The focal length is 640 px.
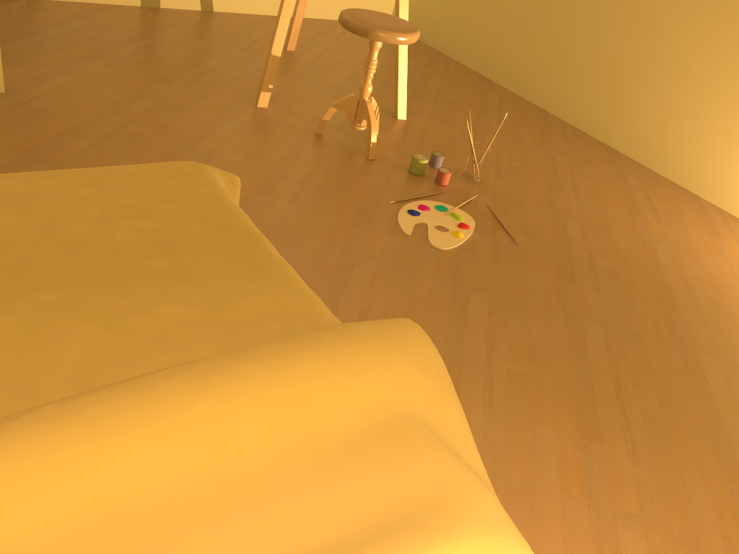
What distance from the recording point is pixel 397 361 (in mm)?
1046

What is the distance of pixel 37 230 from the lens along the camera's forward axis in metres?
1.19

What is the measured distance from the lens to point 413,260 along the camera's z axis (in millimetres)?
2221

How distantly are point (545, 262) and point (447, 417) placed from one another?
1.48 meters

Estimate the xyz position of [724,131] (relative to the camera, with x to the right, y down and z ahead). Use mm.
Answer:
(1795, -735, 3233)

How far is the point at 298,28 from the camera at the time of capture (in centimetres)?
384

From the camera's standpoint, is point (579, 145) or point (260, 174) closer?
point (260, 174)

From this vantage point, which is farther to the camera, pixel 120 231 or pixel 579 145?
pixel 579 145

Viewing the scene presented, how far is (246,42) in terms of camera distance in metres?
3.89

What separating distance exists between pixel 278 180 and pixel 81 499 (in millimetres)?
1856

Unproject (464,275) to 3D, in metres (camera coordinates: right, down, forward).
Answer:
(0.33, -0.01, 2.21)

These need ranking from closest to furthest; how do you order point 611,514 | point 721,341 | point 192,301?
1. point 192,301
2. point 611,514
3. point 721,341

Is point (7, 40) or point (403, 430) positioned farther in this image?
point (7, 40)

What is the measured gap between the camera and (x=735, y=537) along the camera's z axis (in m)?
1.51

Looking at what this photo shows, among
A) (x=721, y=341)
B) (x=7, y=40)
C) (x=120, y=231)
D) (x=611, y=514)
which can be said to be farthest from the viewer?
(x=7, y=40)

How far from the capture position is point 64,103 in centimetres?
265

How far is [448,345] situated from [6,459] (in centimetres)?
131

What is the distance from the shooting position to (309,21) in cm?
466

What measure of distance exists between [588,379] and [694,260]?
1.18 metres

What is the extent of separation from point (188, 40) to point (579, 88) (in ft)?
7.63

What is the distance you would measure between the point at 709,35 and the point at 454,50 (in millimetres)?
1855

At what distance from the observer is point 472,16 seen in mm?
4456

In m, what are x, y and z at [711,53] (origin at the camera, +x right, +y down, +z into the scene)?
(1.72, -1.12, 3.22)
